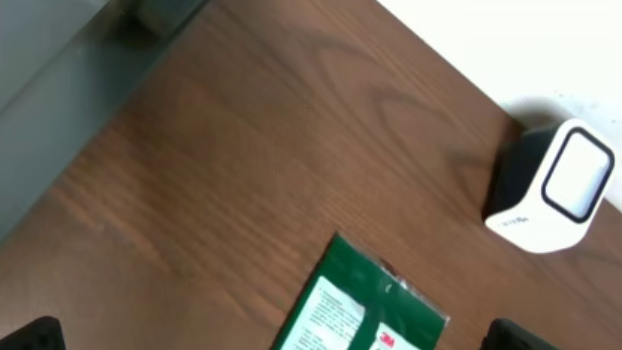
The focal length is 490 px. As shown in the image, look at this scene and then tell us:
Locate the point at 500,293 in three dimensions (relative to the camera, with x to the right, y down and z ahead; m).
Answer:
(0.197, 0.125, 0.524)

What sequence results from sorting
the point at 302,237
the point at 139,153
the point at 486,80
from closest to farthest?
the point at 139,153 < the point at 302,237 < the point at 486,80

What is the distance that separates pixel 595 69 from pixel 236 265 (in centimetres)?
39.7

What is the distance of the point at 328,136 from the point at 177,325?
0.699 feet

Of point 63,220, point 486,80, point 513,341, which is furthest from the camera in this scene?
point 486,80

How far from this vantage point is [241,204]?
40.3 cm

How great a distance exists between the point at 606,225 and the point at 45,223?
2.087 ft

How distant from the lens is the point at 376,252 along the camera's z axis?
1.501ft

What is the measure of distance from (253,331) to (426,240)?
0.657 ft

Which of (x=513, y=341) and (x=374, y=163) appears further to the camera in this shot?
(x=374, y=163)

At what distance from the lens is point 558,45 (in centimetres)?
48.9

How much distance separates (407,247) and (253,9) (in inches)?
10.56

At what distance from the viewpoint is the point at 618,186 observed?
625mm

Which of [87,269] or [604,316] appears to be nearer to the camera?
[87,269]

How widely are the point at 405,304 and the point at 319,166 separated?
0.491 feet

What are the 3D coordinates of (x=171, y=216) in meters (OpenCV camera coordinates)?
(-0.109, 0.032, 0.372)

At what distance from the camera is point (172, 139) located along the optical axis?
384 mm

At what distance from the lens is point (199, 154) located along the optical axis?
1.290ft

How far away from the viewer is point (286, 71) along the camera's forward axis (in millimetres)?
450

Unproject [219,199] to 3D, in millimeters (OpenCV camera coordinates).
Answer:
(-76, 20, 393)

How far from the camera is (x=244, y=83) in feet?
1.400

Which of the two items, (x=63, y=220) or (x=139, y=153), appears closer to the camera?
(x=63, y=220)

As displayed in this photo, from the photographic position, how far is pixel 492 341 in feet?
0.311
